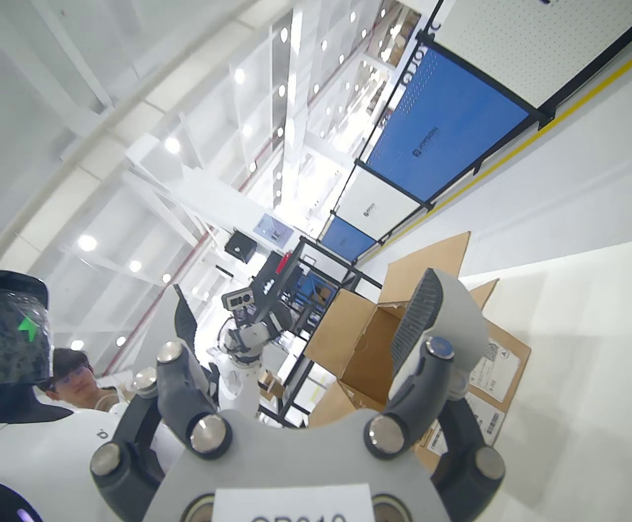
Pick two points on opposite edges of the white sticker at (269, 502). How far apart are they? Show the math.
Real span ~ 3.3 cm
Endpoints: (214, 502), (372, 502)
Apparent span = 372 - 214 = 158 px
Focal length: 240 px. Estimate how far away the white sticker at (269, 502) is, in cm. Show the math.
Depth = focal length * real span / apparent span = 240 * 3.3 / 158 = 5.0 cm
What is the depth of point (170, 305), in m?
0.099
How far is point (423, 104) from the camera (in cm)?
203.2
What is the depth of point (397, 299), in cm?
54.3
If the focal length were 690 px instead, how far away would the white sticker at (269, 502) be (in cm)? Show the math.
Depth = focal length * real span / apparent span = 690 * 3.3 / 158 = 14.4 cm
